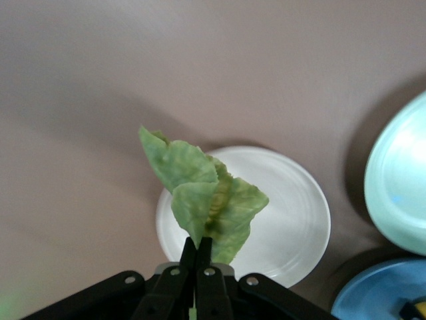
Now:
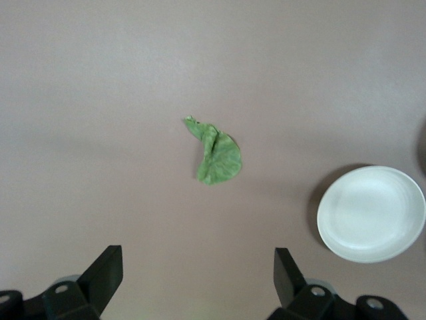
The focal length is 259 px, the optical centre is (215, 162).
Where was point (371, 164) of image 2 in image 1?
[272, 148]
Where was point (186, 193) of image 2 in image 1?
out of view
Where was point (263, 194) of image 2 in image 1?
[90, 145]
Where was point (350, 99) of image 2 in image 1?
[269, 16]
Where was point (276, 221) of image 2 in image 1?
[106, 194]
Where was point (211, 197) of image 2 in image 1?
[4, 124]
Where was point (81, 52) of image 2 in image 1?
out of view
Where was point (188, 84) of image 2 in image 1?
out of view
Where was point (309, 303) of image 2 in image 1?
on the gripper
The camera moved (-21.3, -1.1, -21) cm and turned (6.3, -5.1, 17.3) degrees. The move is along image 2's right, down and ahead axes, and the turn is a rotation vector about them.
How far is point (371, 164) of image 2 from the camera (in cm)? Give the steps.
Match in image 1: (272, 148)
Lens distortion: small
Corrected for the turn = (272, 148) rotated by (-6.3, 5.1, -17.3) degrees = (293, 156)
Shift in x = 293 − 371 = -78 px
Pixels from centre = 293 − 215 = 78 px
Depth = (focal length × move right − pixels from centre × move ahead) / shift = (259 × (-21.3) − 78 × (-21)) / (-78) = (-5516.7 − (-1638)) / (-78) = -3878.7 / (-78) = 49.7 cm
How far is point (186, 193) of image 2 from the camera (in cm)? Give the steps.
Match in image 1: out of view, so can't triangulate
Depth ≈ 53.9 cm
